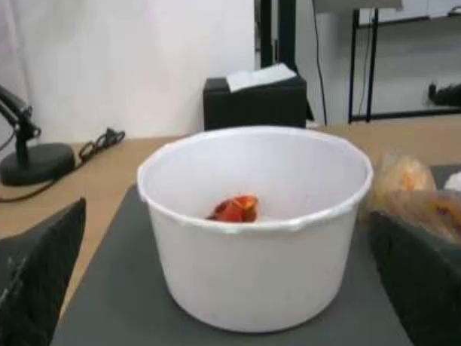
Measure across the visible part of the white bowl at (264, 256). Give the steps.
True size ≈ 21.9 cm
Edges: (248, 127), (274, 330)
Apparent size = √((274 − 248)² + (330 − 127)²) = 205 px
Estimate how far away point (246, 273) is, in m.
0.287
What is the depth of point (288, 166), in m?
0.447
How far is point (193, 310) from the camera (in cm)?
33.8
